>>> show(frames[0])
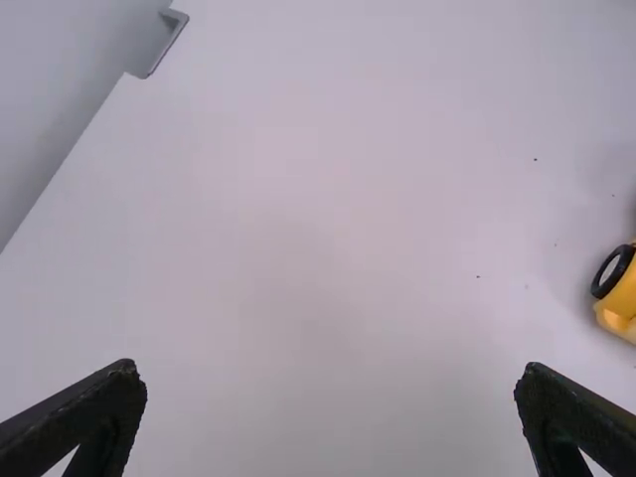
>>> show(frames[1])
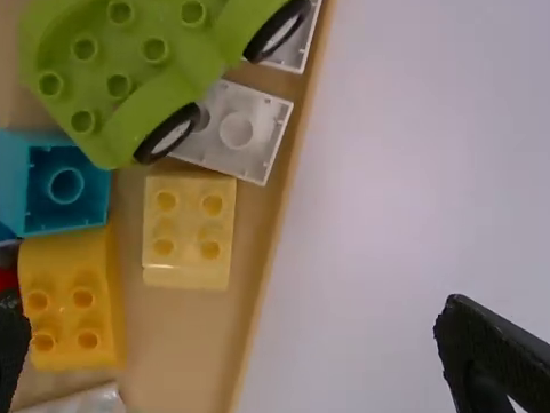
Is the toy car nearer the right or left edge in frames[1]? left
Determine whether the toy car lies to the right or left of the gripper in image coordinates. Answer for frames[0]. right
